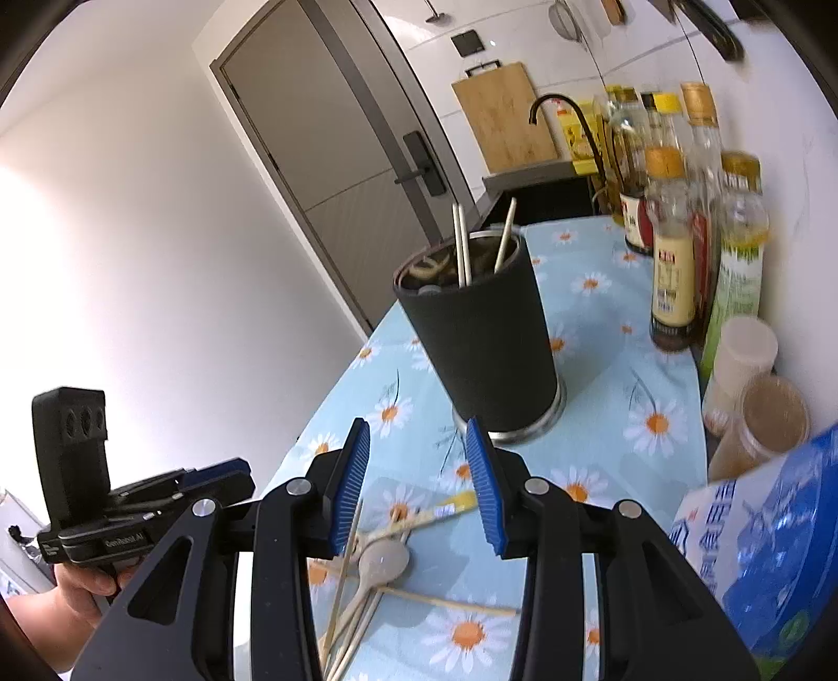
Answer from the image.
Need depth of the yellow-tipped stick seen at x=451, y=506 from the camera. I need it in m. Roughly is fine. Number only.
0.25
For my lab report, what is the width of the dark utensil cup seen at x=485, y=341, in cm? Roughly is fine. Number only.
10
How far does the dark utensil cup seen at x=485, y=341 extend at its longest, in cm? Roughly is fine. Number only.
19
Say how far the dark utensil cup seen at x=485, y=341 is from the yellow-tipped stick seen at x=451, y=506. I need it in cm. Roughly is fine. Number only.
14
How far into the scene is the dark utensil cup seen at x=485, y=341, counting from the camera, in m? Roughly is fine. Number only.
0.22
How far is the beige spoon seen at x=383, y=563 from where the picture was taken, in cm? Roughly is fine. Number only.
22
